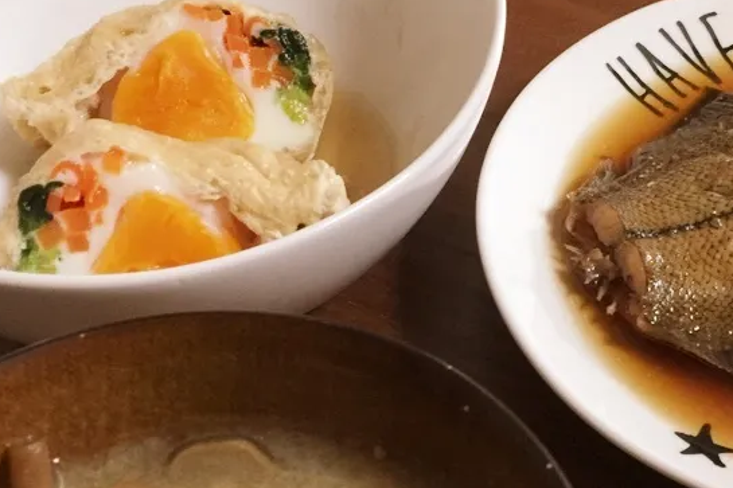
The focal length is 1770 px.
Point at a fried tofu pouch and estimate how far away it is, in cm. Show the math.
Location: (156, 202)
Endpoints: (3, 215), (344, 183)
Size in pixels = sqrt((344 - 3)**2 + (215 - 183)**2) = 342 px
Real size ~ 6.8 cm
Distance from the camera = focal length * real size / size in pixels = 1770 * 6.8 / 342 = 35.2 cm
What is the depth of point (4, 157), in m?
0.384
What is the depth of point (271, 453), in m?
0.324
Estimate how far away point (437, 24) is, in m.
0.398
